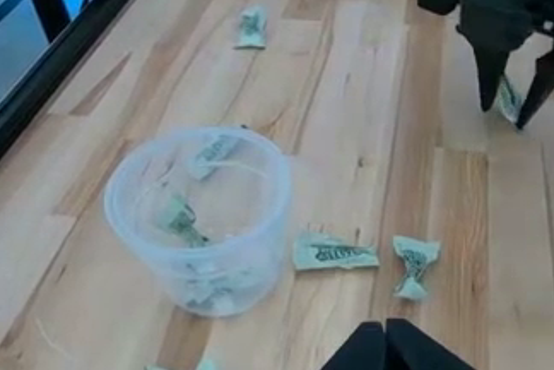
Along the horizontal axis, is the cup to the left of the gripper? Yes.
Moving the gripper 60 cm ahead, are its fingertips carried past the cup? Yes.
